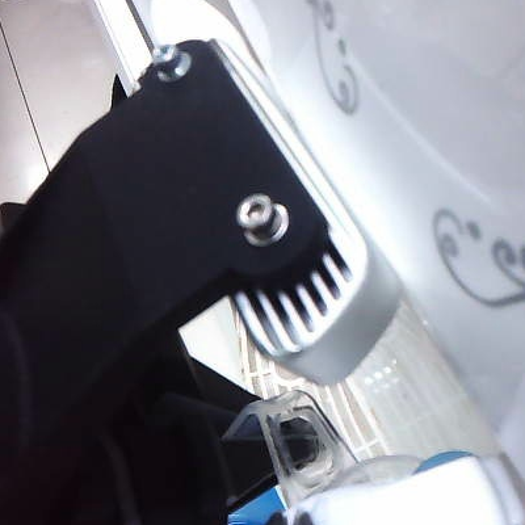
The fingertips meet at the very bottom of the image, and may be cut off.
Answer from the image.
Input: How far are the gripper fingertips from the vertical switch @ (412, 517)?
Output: Around 2.2 cm, I'd say.
